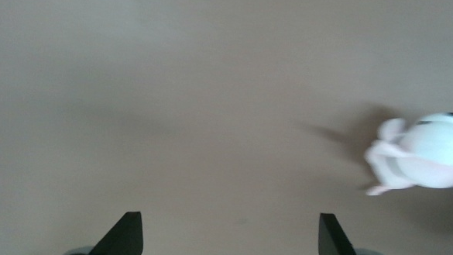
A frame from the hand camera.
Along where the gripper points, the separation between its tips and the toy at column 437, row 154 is 9.0 inches.
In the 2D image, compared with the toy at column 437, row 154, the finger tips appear lower.
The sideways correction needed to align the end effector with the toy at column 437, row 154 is 10.1 inches right.
